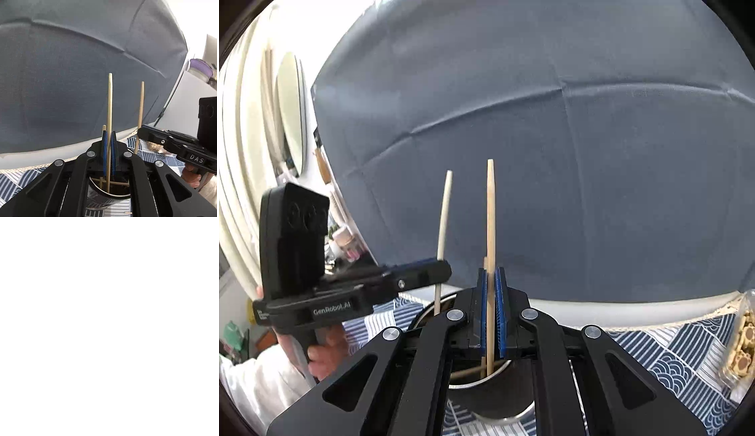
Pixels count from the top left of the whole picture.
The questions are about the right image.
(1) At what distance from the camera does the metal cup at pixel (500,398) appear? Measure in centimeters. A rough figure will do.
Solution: The metal cup at pixel (500,398) is at a depth of 13 centimetres.
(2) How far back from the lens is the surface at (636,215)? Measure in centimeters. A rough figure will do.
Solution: The range from the camera to the surface at (636,215) is 19 centimetres.
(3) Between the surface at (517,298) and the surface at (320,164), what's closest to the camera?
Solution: Looking at the surface at (517,298) and the surface at (320,164), what sits nearer the lens is the surface at (517,298).
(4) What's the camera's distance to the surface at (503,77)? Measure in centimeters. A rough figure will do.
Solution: The camera depth at the surface at (503,77) is 18 centimetres.
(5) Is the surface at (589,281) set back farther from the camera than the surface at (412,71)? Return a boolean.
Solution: true
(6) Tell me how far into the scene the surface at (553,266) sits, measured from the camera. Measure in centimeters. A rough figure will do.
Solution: Along the camera's viewing axis, the surface at (553,266) is 28 centimetres out.
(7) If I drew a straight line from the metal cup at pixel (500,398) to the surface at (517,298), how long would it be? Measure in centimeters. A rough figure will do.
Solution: Measured in 3D, the distance from the metal cup at pixel (500,398) to the surface at (517,298) is 12 centimetres.
